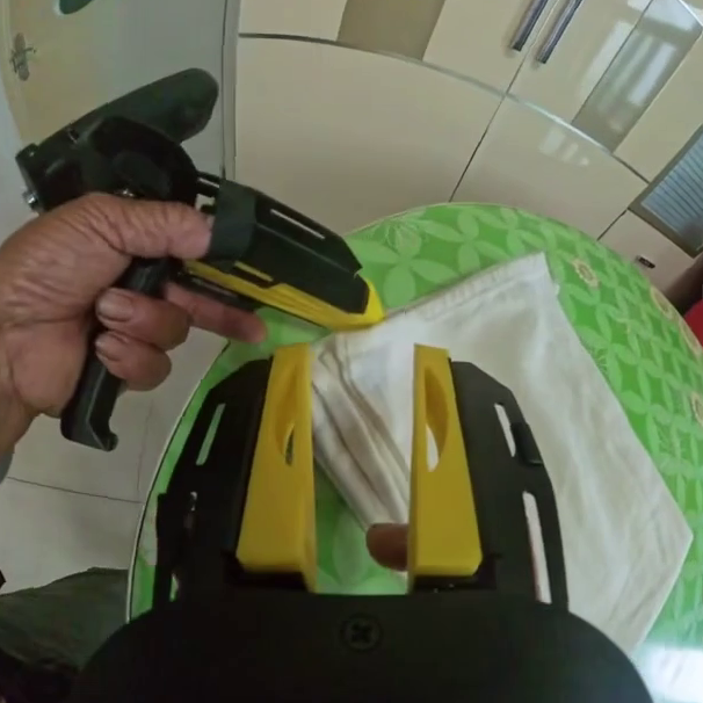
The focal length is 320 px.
closer to camera: the point at (492, 534) or the point at (542, 353)? Reply in plain English.
Comparing how far the point at (492, 534) and the point at (542, 353) are from the camera, the nearer is the point at (492, 534).
Work out how far the point at (261, 137) is from the camera's viewpoint. Give it in cm. Reply in plain English.
The distance from the camera to the point at (261, 137) comes out to 51.0 cm.
Which one is closer to the lens, the point at (585, 197) or the point at (324, 114), in this image? Reply in plain English.
In the comparison between the point at (585, 197) and the point at (324, 114), the closer to the camera is the point at (324, 114).
Find the distance between the point at (324, 114) and the point at (542, 353). Give it in cm. Reply in plain English.
The point at (324, 114) and the point at (542, 353) sit about 51.6 cm from each other.
Distance from camera: which is greater, the point at (549, 243) or the point at (486, 652)? Reply in plain English.
Out of the point at (549, 243) and the point at (486, 652), the one further from the camera is the point at (549, 243).
How far apart are the point at (585, 197) and the point at (549, 243) in real space, point to point in cm? Reply in plain English.
The distance separating the point at (585, 197) and the point at (549, 243) is roughly 34.4 cm.
Compute the norm of the vector from the point at (492, 534) to the point at (261, 137). Give it in cm. Reply in plain English.
The distance separating the point at (492, 534) and the point at (261, 137) is roughly 65.0 cm.
